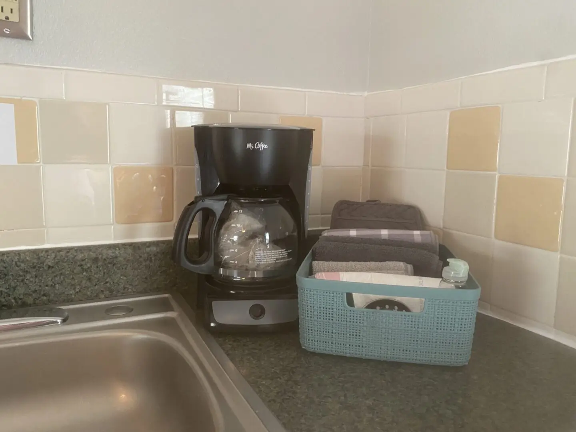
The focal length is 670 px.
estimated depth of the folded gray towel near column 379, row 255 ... 98 centimetres.
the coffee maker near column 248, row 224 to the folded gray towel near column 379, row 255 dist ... 20 centimetres.
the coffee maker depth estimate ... 102 centimetres.
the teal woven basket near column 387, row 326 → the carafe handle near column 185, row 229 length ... 32 centimetres.
